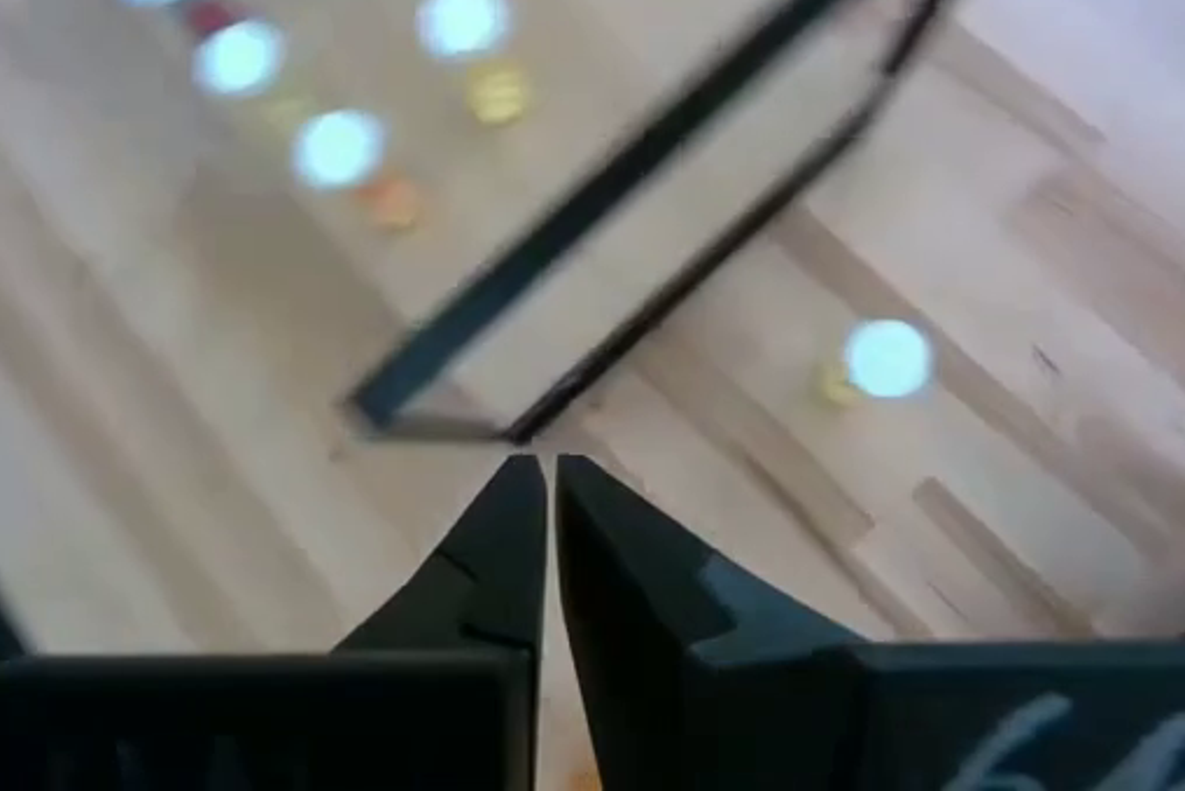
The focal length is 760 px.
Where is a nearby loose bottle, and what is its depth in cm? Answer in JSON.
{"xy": [885, 360], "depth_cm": 24.8}
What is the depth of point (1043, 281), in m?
0.295
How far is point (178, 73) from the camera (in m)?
0.406
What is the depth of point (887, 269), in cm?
30.9
